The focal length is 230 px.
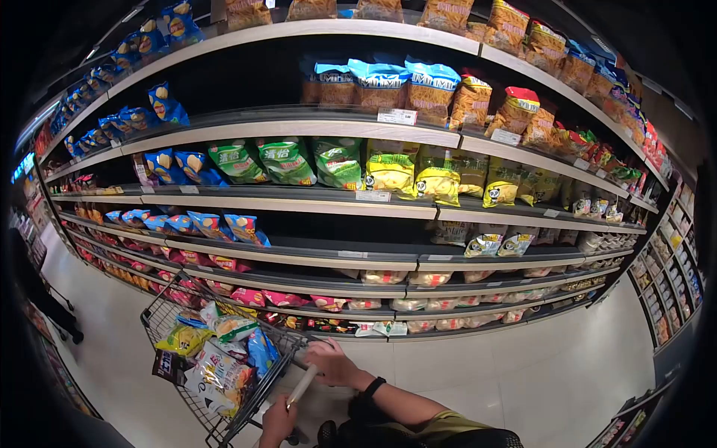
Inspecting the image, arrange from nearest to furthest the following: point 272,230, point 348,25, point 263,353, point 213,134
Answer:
1. point 348,25
2. point 213,134
3. point 263,353
4. point 272,230

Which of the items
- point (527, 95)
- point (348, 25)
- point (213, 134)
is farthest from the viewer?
point (213, 134)

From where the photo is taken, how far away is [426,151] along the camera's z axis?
0.641m

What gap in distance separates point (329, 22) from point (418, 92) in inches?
10.31

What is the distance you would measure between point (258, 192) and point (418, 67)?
605mm

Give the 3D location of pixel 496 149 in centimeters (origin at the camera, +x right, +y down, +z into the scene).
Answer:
(37.9, -19.0, 54.3)

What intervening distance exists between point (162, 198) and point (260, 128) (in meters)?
0.719

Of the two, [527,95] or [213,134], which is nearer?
[527,95]

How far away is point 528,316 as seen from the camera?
1.385 metres

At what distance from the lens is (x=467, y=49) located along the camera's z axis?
373 millimetres

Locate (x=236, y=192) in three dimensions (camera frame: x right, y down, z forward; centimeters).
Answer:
(-42.5, -8.7, 70.7)

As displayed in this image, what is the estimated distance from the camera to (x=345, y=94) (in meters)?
0.520

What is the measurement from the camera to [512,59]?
36.9 cm

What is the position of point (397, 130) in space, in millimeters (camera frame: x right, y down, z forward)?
(87, -210, 521)

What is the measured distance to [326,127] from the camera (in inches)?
20.24

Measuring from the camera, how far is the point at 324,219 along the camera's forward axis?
1.947 meters

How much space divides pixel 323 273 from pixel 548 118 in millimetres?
1058

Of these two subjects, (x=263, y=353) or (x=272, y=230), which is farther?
(x=272, y=230)

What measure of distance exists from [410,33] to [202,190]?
79.4 centimetres

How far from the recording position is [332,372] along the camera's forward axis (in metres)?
0.463

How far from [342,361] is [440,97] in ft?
2.206

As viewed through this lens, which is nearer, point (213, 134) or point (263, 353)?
point (213, 134)

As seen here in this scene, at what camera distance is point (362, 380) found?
43.3cm
